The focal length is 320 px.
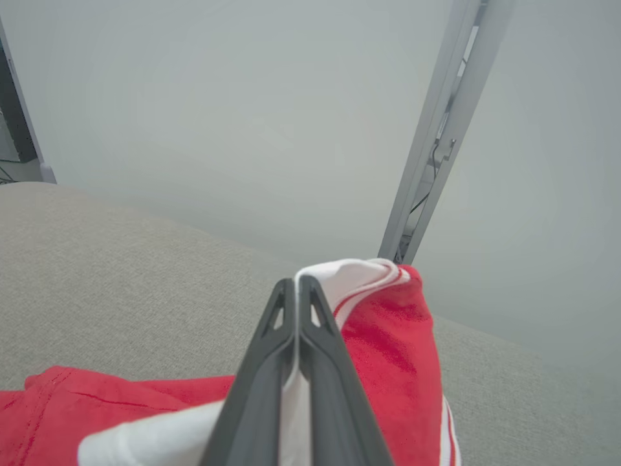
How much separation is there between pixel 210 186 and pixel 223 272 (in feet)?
1.380

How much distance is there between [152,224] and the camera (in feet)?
1.514

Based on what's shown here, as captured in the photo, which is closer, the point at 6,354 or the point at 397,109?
the point at 6,354

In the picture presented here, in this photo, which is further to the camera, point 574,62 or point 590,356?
point 590,356

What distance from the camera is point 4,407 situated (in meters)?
0.190

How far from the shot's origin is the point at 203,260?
0.395 meters

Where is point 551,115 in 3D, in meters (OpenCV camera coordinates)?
(0.344, -0.168, 0.479)

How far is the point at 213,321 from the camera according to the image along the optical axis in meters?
0.301

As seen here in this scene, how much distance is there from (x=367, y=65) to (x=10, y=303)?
56.0 cm

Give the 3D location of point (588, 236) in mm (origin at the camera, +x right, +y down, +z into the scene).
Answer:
(445, 6, 524)

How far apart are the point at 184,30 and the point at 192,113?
146 mm

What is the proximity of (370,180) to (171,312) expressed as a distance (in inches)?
16.98

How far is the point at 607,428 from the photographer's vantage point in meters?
0.276

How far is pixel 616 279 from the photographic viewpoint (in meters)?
0.533

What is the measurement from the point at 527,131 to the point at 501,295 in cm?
30.3

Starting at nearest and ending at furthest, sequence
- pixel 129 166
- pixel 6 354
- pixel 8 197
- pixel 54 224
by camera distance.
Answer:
pixel 6 354 → pixel 54 224 → pixel 8 197 → pixel 129 166

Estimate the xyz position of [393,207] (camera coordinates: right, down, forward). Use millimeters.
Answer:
(156, -47, 621)

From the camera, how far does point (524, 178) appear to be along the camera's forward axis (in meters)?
0.526

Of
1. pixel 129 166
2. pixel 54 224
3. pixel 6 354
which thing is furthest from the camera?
pixel 129 166

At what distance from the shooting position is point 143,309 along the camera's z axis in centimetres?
30.1

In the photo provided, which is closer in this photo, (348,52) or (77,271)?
(77,271)

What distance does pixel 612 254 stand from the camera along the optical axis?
52.0 centimetres

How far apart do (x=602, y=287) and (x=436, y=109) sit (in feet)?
1.356
